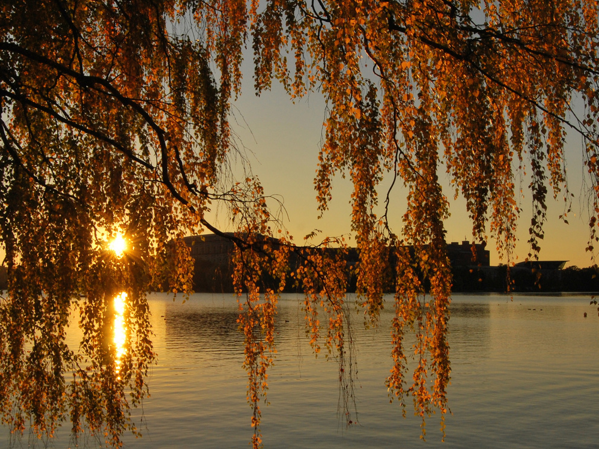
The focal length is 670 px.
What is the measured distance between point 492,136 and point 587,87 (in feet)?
2.85

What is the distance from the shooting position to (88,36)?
7.05 metres

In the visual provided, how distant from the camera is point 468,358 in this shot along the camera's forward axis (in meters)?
29.4

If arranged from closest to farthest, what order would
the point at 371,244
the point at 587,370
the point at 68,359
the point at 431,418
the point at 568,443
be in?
the point at 371,244, the point at 68,359, the point at 568,443, the point at 431,418, the point at 587,370

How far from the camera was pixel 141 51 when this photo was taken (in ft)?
21.5

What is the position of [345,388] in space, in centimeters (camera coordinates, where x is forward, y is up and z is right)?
(569, -139, 39)

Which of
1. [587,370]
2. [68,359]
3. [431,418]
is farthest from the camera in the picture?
[587,370]

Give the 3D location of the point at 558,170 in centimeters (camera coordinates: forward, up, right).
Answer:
(527, 42, 202)

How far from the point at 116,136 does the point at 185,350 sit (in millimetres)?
26751

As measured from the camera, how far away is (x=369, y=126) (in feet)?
15.7

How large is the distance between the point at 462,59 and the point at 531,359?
2628 cm

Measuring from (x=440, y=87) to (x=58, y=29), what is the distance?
3693 millimetres

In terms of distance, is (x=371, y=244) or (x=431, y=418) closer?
(x=371, y=244)

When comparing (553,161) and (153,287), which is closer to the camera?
(553,161)

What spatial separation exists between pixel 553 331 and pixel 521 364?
17.9 meters

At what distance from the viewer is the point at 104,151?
20.2 feet

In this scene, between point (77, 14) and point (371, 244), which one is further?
point (77, 14)

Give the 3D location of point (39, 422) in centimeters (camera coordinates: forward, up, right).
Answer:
(611, -182, -239)

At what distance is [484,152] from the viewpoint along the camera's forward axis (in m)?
5.03

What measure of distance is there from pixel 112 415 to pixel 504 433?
1189 centimetres

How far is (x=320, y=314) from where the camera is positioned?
48.5 metres

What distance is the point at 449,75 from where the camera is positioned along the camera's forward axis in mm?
5266

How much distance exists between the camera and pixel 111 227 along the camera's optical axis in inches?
229
